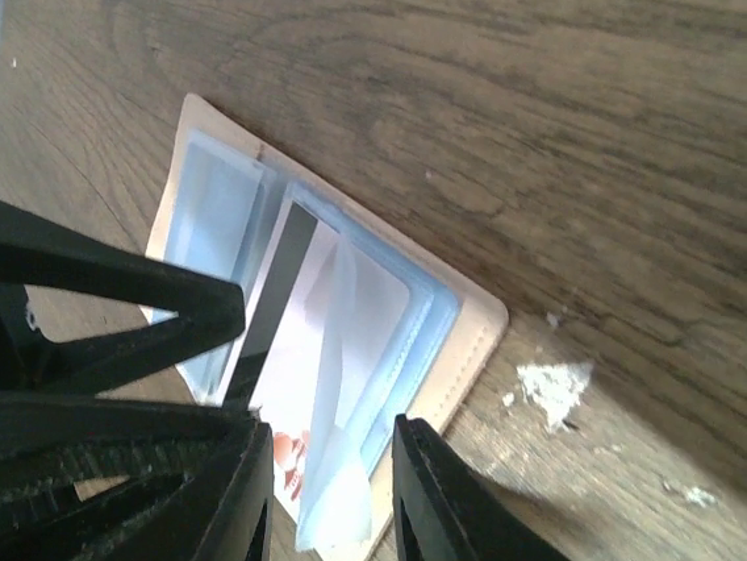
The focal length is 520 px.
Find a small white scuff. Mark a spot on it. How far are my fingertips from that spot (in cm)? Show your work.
Where the fingertips would meet: at (332, 448), depth ≈ 9.5 cm
Small white scuff: at (555, 387), depth ≈ 11.3 cm
Forward = object depth - fingertip depth = 11.3 - 9.5 = 1.8 cm
Right of the fingertips ≈ 5.0 cm
Down from the fingertips ≈ -0.7 cm
Total distance = √(forward² + right² + down²) = √(1.8² + 5.0² + (-0.7)²) = 5.4 cm
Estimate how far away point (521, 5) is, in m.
0.117
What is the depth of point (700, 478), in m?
0.095
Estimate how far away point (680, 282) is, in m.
0.096
